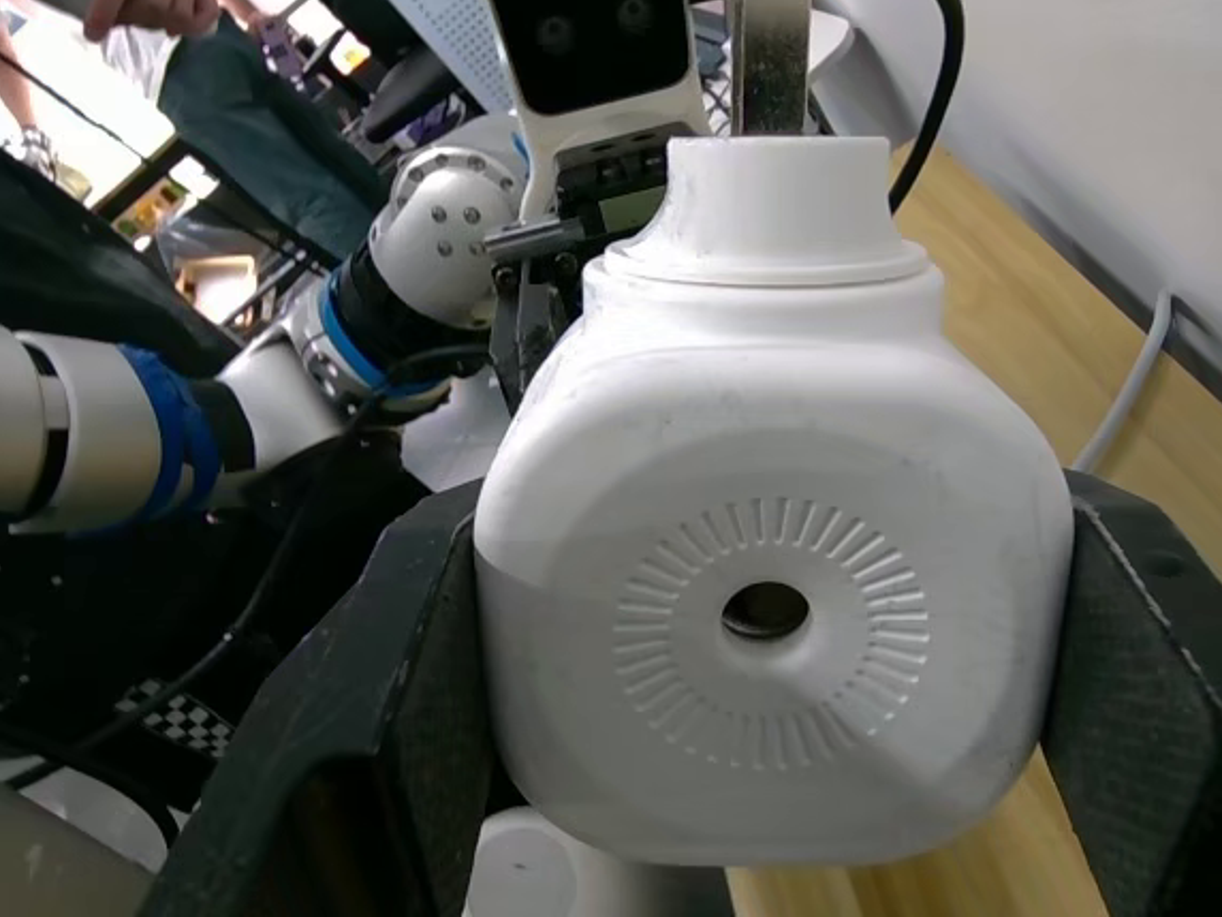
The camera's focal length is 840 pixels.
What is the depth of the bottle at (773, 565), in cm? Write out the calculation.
Actual size ≈ 7.1 cm
Edges: (773, 137), (773, 862)
Size in pixels = 862 − 137 = 725 px
Distance from the camera = focal length × actual size ÷ size in pixels = 840 × 7.1 ÷ 725 = 8.2 cm
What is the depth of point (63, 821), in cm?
25.1
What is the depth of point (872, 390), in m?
0.07
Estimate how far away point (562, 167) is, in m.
0.21
